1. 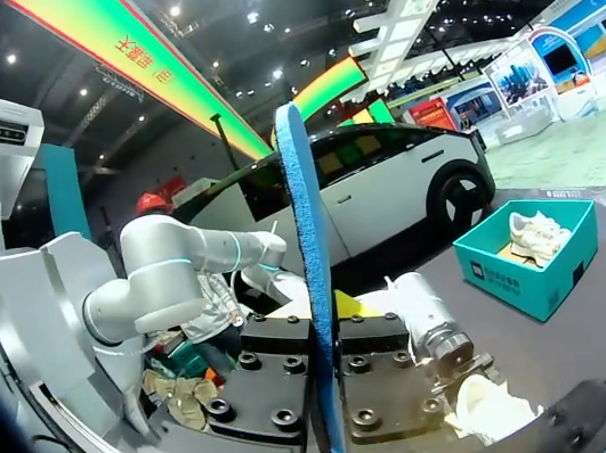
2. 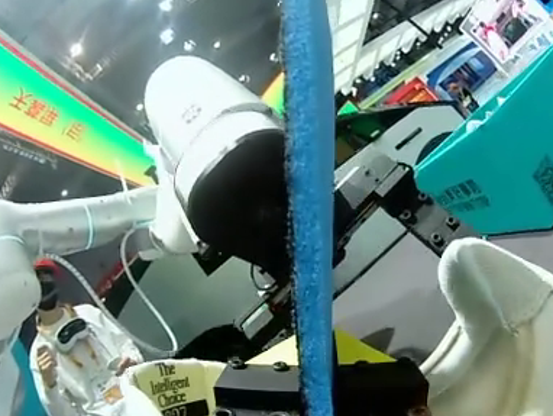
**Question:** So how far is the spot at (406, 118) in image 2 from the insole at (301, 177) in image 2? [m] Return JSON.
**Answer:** {"estimate_m": 2.92}

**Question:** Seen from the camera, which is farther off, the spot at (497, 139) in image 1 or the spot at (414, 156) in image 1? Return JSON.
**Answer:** {"estimate": "spot at (497, 139) in image 1"}

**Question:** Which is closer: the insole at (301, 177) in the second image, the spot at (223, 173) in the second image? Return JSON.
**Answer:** {"estimate": "insole at (301, 177) in the second image"}

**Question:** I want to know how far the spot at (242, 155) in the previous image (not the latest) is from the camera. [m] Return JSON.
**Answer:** {"estimate_m": 6.61}

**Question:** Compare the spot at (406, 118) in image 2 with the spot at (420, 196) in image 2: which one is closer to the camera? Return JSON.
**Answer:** {"estimate": "spot at (420, 196) in image 2"}

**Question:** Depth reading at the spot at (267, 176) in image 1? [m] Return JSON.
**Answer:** {"estimate_m": 2.74}

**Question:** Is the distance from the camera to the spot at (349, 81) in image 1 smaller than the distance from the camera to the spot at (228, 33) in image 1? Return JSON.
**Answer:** {"estimate": false}

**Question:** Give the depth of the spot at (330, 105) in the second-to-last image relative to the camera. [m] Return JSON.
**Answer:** {"estimate_m": 6.24}

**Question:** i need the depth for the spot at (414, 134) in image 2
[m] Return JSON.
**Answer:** {"estimate_m": 2.56}

